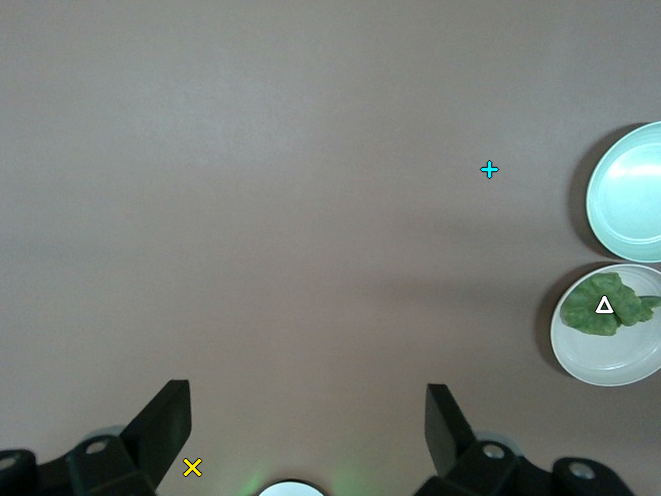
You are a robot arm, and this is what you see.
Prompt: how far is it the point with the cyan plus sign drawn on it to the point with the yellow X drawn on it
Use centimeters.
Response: 70.8 centimetres

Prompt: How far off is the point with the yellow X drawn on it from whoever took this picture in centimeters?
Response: 71.0 centimetres

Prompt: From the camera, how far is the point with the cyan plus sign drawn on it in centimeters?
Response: 58.5 centimetres

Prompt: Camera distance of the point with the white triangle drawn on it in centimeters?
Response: 60.2 centimetres

